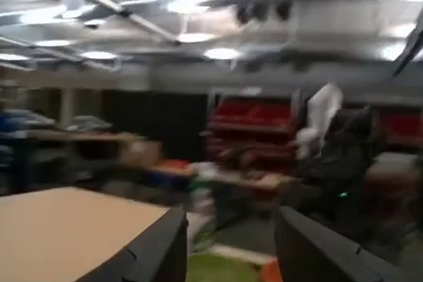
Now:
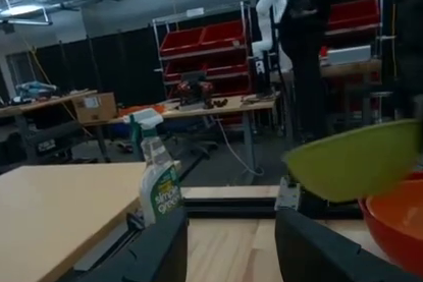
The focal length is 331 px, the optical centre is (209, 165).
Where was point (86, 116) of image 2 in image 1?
[129, 158]
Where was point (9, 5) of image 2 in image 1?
[90, 49]
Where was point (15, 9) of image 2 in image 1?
[94, 53]
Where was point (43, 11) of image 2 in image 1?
[116, 60]
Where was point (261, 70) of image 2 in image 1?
[301, 157]
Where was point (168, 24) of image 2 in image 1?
[225, 96]
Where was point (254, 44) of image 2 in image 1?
[299, 131]
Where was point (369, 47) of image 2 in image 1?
[415, 159]
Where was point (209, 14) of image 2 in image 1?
[264, 96]
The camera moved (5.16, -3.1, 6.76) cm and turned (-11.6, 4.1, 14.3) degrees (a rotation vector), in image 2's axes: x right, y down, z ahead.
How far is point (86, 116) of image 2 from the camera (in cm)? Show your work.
Match in image 1: (129, 158)
Lens distortion: small
With the camera's turn undone = (129, 158) rotated by (11.6, -4.1, -14.3) degrees = (94, 114)
Shift in x = 94 - 86 = 8 px, too small to triangulate
Depth by eye ≈ 294.8 cm
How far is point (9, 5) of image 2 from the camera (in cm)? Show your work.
Match in image 1: (90, 49)
Lens distortion: small
With the camera's turn undone = (90, 49) rotated by (11.6, -4.1, -14.3) degrees = (13, 4)
Shift in x = 13 - 9 = 4 px, too small to triangulate
Depth by eye ≈ 502.8 cm
